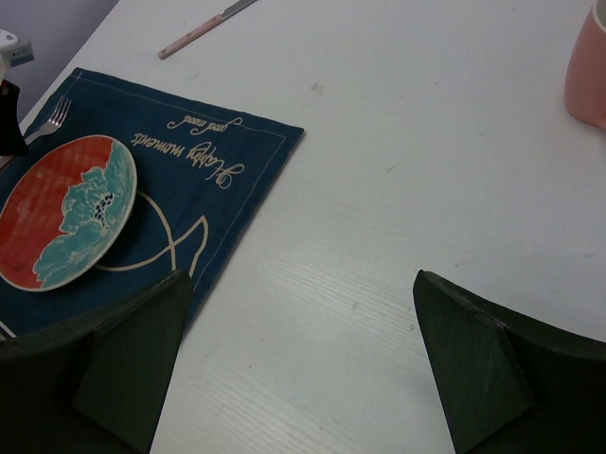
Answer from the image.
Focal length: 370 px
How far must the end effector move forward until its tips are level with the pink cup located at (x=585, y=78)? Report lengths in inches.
8.4 in or so.
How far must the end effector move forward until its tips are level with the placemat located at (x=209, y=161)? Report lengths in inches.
10.9 in or so.
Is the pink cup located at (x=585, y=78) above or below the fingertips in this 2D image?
In the 2D image, the pink cup located at (x=585, y=78) is above the fingertips.
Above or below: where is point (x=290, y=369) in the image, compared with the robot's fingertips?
Point (x=290, y=369) appears below the robot's fingertips in the image.
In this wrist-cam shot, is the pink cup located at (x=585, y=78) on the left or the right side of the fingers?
right
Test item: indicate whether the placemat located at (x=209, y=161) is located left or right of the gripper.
Pretty sure it's left.
